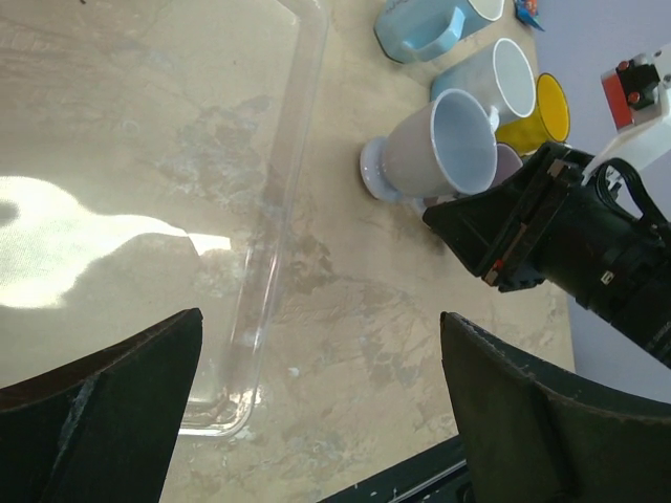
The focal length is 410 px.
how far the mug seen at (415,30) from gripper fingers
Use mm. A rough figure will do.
It measures 359 mm.
